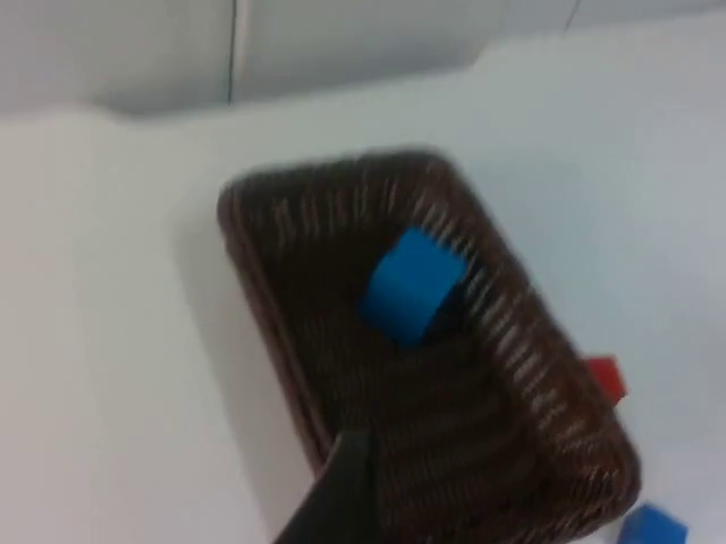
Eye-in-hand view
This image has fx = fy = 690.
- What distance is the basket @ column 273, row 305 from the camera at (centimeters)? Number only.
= 42.3
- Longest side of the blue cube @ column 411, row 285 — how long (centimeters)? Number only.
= 7.2
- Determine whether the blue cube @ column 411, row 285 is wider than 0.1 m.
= no
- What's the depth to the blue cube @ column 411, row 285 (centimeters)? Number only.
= 45.7
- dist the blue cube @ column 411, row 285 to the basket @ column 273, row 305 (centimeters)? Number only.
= 9.3
